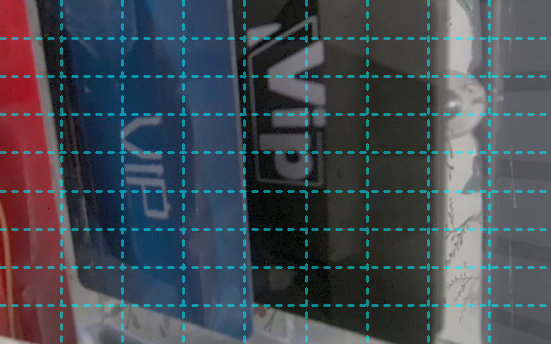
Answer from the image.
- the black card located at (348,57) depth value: 3.4 inches
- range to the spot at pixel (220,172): 3.4 inches
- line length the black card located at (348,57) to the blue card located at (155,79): 1.4 inches
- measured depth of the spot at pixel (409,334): 3.7 inches
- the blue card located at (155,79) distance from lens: 3.5 inches
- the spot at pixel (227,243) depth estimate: 3.5 inches
